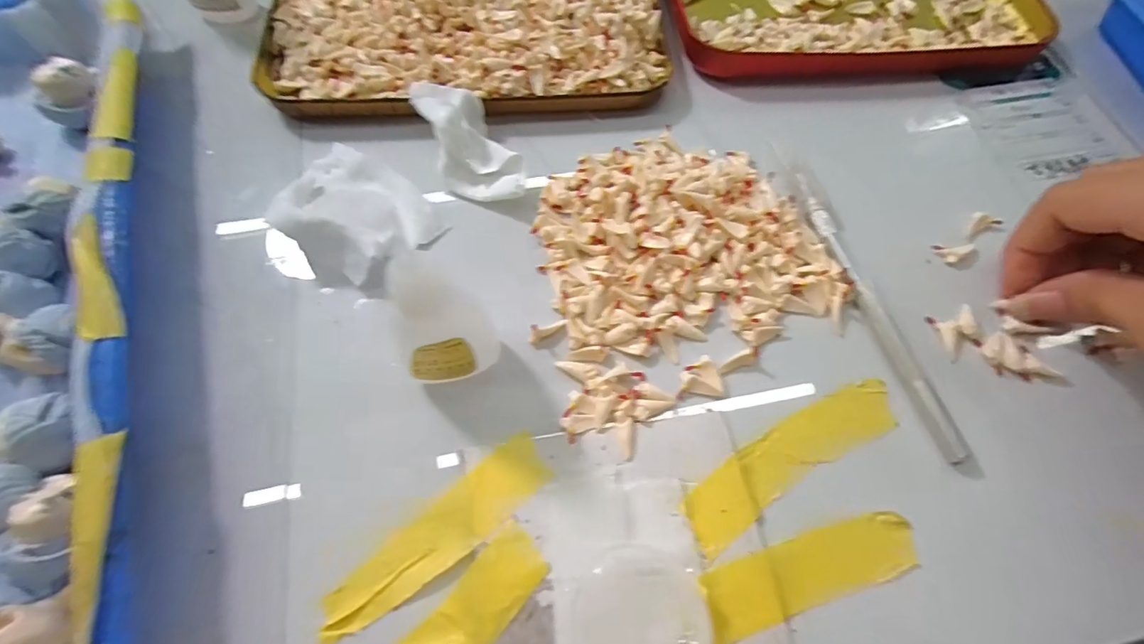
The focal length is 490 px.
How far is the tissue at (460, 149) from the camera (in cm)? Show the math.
Edges: (448, 86), (496, 201)
True size parallel to the image plane ≈ 5.5 cm
Apparent size = √((496 - 448)² + (201 - 86)²) = 125 px
Depth = focal length · true size / apparent size = 490 · 5.5 / 125 = 21.6 cm
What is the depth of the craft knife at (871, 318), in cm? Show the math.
Edges: (776, 144), (962, 462)
True size parallel to the image plane ≈ 15.1 cm
Apparent size = √((962 - 776)² + (462 - 144)²) = 368 px
Depth = focal length · true size / apparent size = 490 · 15.1 / 368 = 20.1 cm
